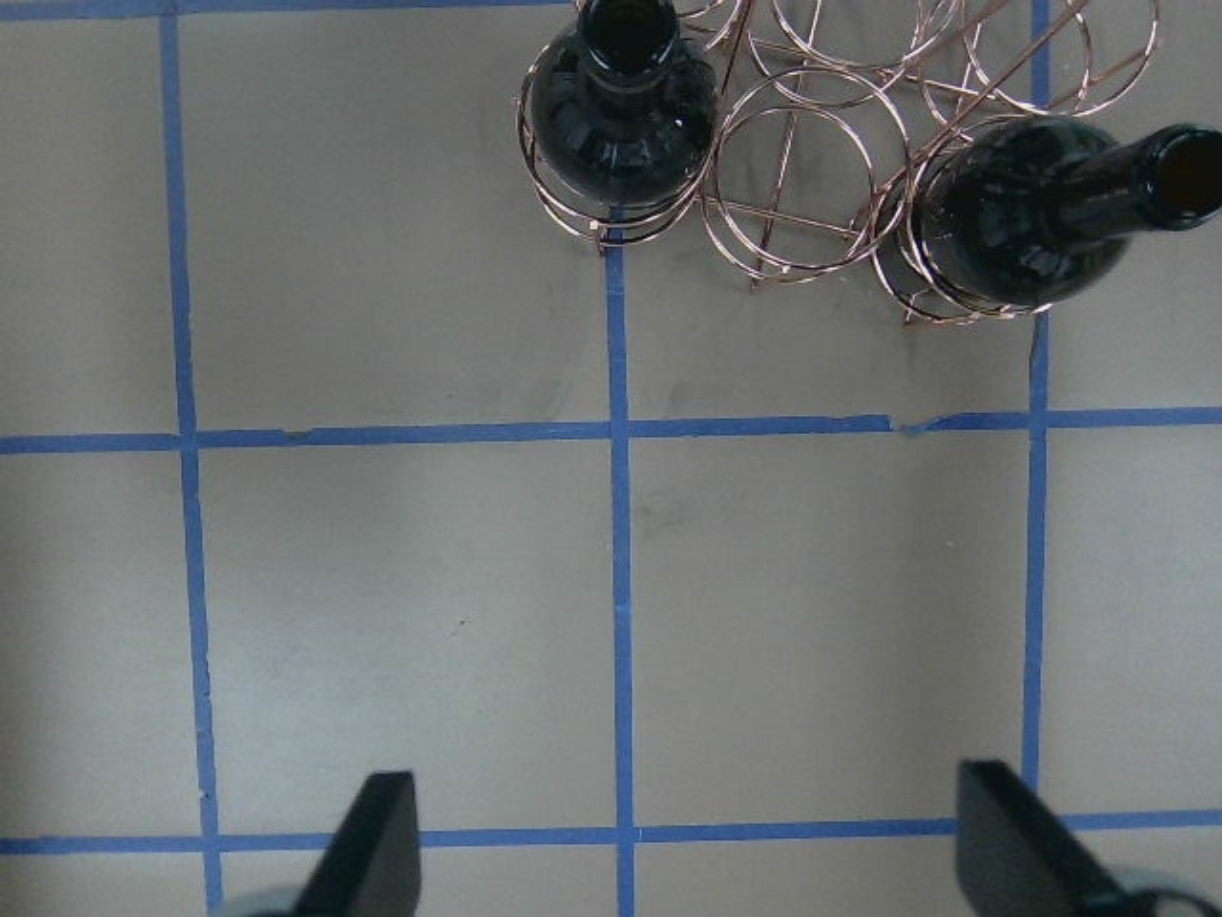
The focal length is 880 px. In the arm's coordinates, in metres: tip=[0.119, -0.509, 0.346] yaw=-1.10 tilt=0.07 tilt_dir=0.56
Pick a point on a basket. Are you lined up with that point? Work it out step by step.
Basket: pixel (802, 172)
Spot straight below the gripper: (642, 544)
Offset right in the picture ~ 0.091 m
Offset up in the picture ~ 0.205 m
Picture right, in the arm's axes = (cos(yaw), sin(yaw)) = (cos(-1.10), sin(-1.10)) = (0.454, -0.891)
Picture up, in the arm's axes = (-sin(yaw), cos(yaw)) = (0.891, 0.454)
Move = offset right * picture right + offset up * picture up = 0.091 * (0.454, -0.891) + 0.205 * (0.891, 0.454) = (0.224, 0.012) m
Target = tip + move = (0.119, -0.509) + (0.224, 0.012) = (0.343, -0.497) m
Distance to move = sqrt(0.224**2 + 0.012**2) = 0.224 m
Lined up (within 0.02 m)? 0.224 >= 0.02, so no
